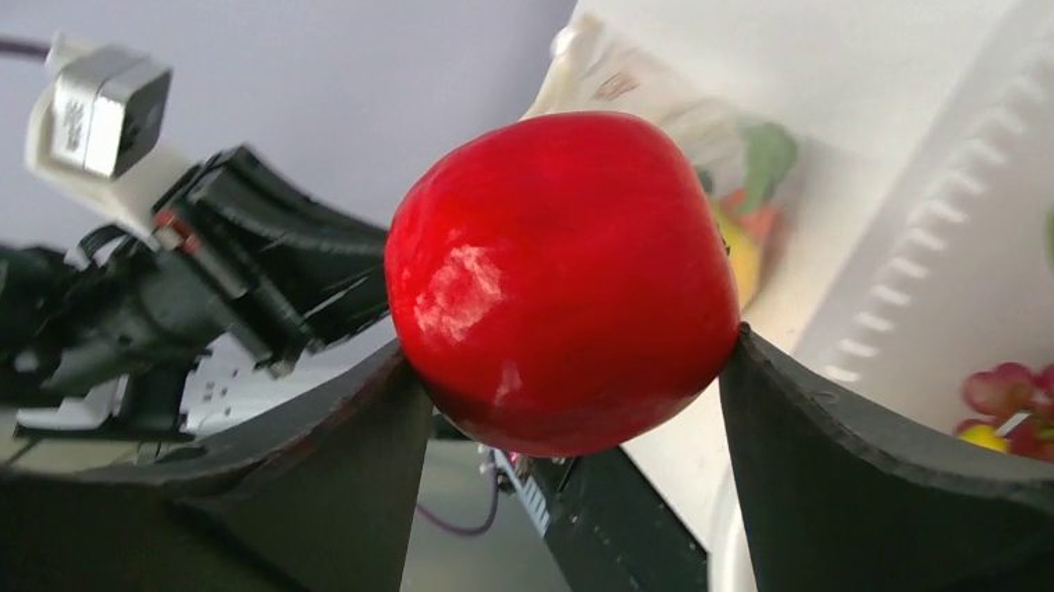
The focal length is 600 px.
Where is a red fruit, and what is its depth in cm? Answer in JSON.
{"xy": [565, 303], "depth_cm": 10.4}
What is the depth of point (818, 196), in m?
0.415
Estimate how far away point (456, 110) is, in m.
0.769
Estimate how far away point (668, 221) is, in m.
0.111
